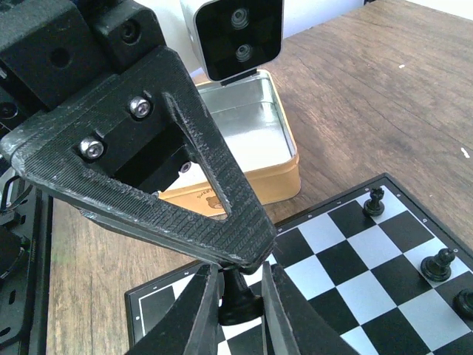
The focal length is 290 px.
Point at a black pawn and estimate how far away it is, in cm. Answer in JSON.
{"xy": [436, 269], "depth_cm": 21.3}
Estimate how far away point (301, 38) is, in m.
0.544
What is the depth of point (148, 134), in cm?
10.5
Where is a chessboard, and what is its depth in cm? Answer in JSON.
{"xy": [352, 262], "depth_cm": 24.0}
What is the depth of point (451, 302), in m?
0.207
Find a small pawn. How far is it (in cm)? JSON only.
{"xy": [460, 301], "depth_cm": 20.2}
